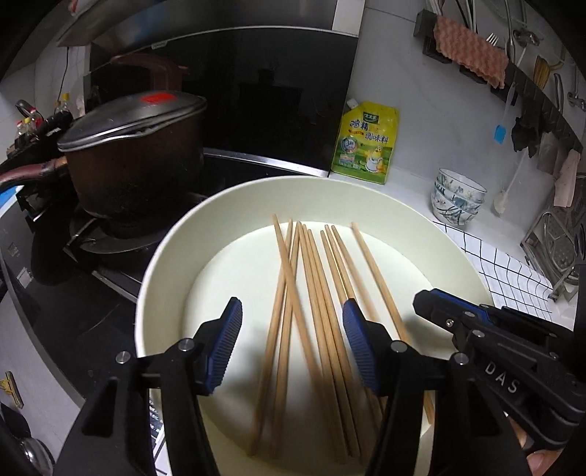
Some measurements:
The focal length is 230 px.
- Estimate the true distance between the yellow seasoning pouch at (366, 142) and pixel (256, 387). [centimetres]
= 47.0
- the depth at the yellow seasoning pouch at (366, 142), in centimetres?
= 42.6
- Let me know the depth of the brown lidded pot at (135, 146). [centimetres]
= 14.4
- Now determine: pixel (458, 322) or the big cream round dish at (172, 241), which is farther from the camera?
= big cream round dish at (172, 241)
- Estimate the distance between the camera and pixel (256, 387). [centimetres]
= 13.3
- Along the camera's optical axis, how much farther is pixel (281, 54) than pixel (164, 339), in centimetres?
= 17.8
